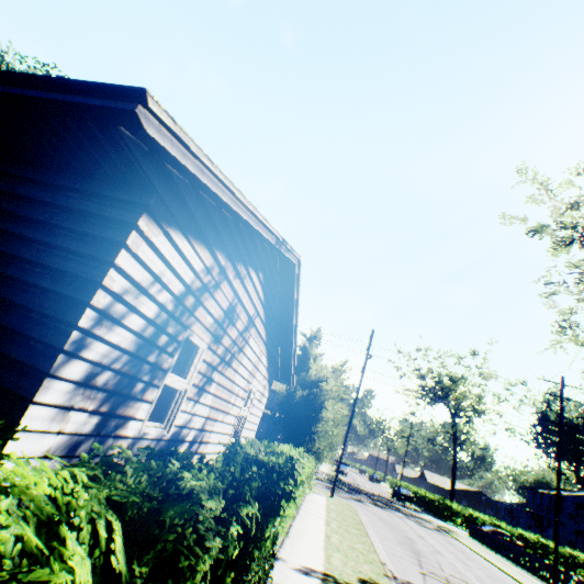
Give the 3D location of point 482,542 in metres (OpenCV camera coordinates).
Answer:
(16.98, 22.54, 33.86)

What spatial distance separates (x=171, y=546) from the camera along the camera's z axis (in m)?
2.82

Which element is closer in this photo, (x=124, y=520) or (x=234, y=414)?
(x=124, y=520)

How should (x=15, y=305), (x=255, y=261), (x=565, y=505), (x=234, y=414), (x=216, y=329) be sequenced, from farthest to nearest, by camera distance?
(x=565, y=505)
(x=234, y=414)
(x=255, y=261)
(x=216, y=329)
(x=15, y=305)

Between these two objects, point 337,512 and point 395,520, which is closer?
point 337,512

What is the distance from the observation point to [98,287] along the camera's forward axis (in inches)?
131

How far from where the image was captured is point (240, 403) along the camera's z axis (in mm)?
9458

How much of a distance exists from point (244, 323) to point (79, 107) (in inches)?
226

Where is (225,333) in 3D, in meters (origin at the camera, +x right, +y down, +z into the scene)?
(-1.35, 0.80, 6.95)

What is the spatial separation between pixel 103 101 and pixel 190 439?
19.5ft

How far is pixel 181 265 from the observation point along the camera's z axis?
4.66m

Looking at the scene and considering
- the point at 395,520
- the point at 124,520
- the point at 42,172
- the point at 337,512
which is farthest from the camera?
the point at 395,520

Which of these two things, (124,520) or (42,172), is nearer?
(124,520)

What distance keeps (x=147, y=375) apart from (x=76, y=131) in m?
3.01

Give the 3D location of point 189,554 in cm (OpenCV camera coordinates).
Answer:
(-90, 226, 307)

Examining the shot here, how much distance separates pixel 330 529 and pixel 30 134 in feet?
51.2

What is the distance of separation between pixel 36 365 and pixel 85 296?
720 millimetres

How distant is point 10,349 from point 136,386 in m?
1.57

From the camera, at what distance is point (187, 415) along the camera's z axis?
244 inches

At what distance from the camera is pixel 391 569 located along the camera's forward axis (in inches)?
486

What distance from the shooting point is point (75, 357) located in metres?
3.26

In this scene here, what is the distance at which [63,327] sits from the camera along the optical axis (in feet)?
10.5

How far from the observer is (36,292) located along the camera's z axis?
11.0 ft
